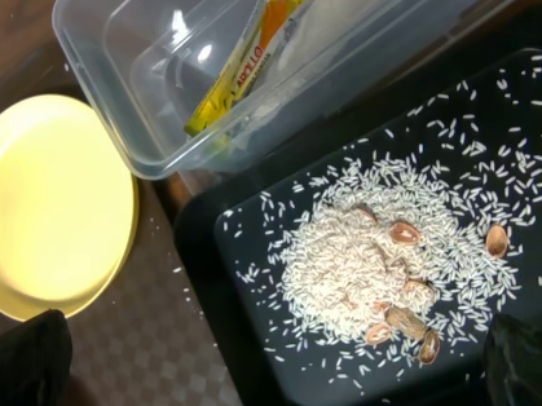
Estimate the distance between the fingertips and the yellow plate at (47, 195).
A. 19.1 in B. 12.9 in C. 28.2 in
B
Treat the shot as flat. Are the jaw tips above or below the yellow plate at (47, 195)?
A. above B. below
B
